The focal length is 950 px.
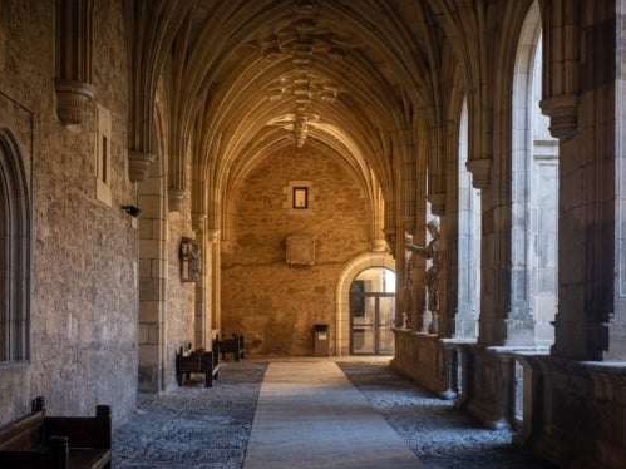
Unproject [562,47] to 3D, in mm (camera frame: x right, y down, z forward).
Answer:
(1755, -1319, 6616)

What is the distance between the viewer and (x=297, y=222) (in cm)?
2542

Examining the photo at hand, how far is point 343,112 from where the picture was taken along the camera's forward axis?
2111 centimetres

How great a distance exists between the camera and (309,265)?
25074mm

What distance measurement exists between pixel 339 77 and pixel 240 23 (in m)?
4.06

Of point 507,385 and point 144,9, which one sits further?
point 144,9

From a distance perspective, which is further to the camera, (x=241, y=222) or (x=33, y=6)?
(x=241, y=222)

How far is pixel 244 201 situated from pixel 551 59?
1942cm

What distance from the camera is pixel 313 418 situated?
9.57 m

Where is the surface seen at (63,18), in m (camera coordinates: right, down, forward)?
(-1.82, -1.57, 6.96)

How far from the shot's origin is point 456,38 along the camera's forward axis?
34.0ft

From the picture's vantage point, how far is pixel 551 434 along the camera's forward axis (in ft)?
22.0

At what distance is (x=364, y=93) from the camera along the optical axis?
18430 millimetres

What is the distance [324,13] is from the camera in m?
15.1

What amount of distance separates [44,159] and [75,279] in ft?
4.09

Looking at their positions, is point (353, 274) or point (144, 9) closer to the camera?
point (144, 9)

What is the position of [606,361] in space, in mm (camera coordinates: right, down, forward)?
(1842, 799, 5887)

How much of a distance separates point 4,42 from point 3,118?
17.7 inches

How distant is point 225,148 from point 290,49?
4.04 meters

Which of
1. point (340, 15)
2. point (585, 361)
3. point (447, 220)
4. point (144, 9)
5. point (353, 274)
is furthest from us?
point (353, 274)

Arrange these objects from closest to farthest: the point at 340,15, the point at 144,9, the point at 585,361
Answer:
the point at 585,361
the point at 144,9
the point at 340,15

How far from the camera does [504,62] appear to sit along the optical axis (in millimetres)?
9314

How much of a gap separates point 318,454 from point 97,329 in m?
2.27
